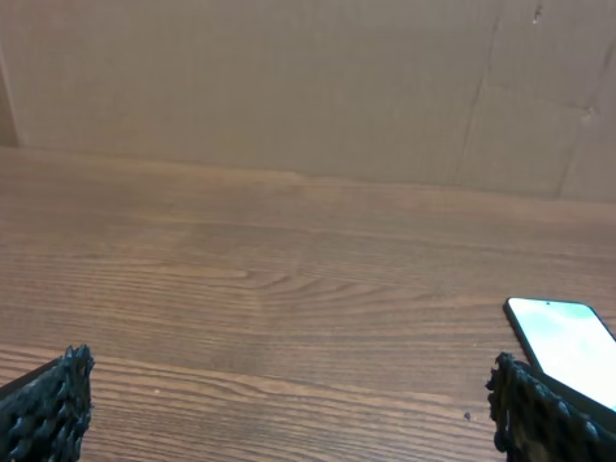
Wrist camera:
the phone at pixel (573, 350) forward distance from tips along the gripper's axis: 7 inches
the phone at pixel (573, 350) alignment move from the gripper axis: Right by 9 inches and down by 6 inches
